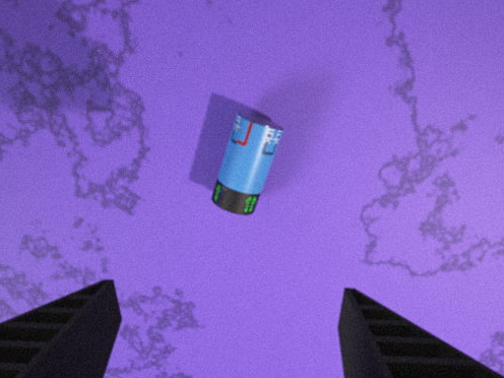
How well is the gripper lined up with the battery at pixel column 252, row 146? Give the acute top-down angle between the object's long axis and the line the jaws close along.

73 deg

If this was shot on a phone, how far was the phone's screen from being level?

18 deg

